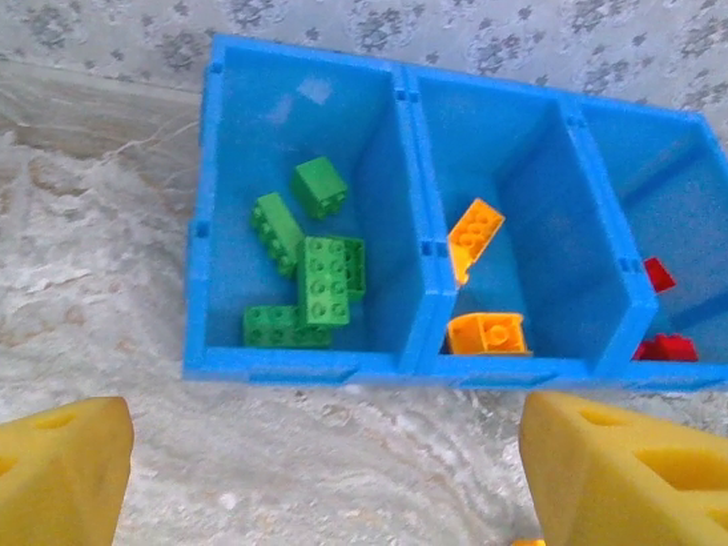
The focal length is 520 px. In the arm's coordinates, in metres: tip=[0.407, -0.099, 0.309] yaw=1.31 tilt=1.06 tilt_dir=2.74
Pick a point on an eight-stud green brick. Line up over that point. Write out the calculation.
Eight-stud green brick: pixel (273, 220)
Going straight down, the gripper lands at: (211, 531)
Gap right in the picture: about 0.021 m
Gap up in the picture: about 0.212 m
Picture right, in the arm's axes = (cos(yaw), sin(yaw)) = (cos(1.31), sin(1.31)) = (0.258, 0.966)
Picture up, in the arm's axes = (-sin(yaw), cos(yaw)) = (-0.966, 0.258)
Move = gap right * picture right + gap up * picture up = 0.021 * (0.258, 0.966) + 0.212 * (-0.966, 0.258) = (-0.199, 0.075) m
New position = tip + move = (0.407, -0.099) + (-0.199, 0.075) = (0.208, -0.024) m
Distance to move = sqrt((-0.199)^2 + 0.075^2) = 0.213 m
Already lined up (within 0.02 m)? 0.213 >= 0.02, so no
